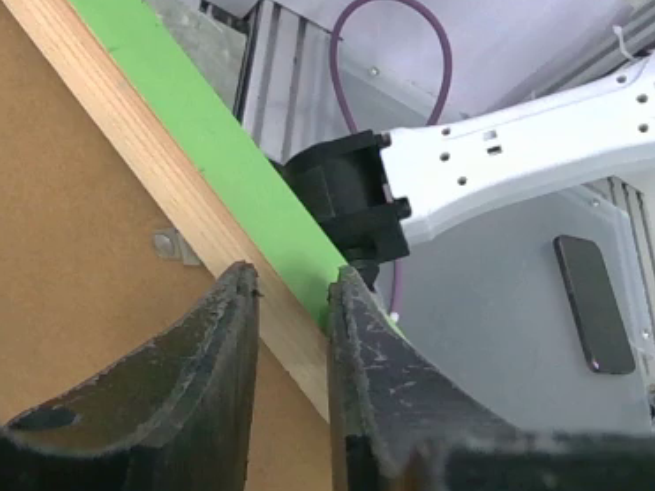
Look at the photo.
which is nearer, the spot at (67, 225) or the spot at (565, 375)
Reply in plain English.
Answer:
The spot at (67, 225) is the nearer one.
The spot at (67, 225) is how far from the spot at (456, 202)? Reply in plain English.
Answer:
I get 30.0 centimetres.
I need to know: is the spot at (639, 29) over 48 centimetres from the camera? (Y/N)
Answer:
Y.
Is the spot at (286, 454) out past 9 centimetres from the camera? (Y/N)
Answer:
Y.
